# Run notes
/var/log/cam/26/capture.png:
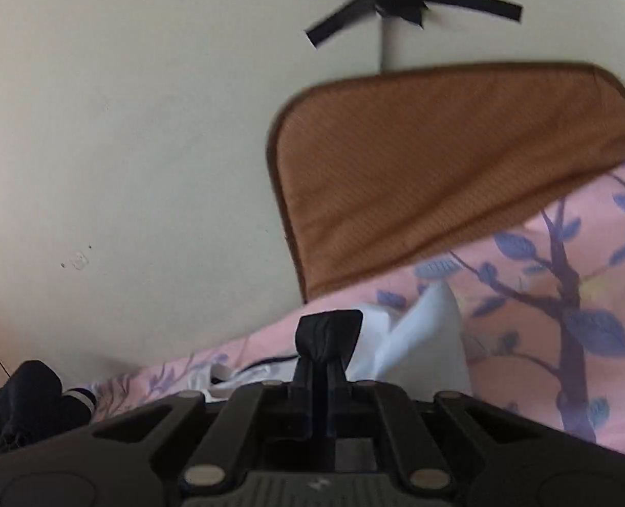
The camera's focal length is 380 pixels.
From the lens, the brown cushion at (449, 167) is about 12.5 inches away.
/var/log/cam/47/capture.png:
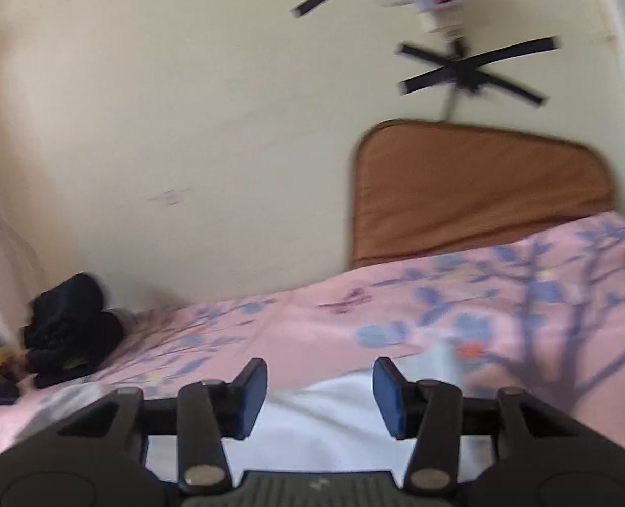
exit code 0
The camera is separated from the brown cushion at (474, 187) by 19.1 inches.
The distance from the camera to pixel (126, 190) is 26.5 inches.
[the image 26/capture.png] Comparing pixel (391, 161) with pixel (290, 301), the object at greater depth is pixel (290, 301).
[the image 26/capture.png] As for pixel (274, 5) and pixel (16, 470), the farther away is pixel (274, 5).
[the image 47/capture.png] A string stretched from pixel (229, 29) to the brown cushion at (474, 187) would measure 17.3 inches.
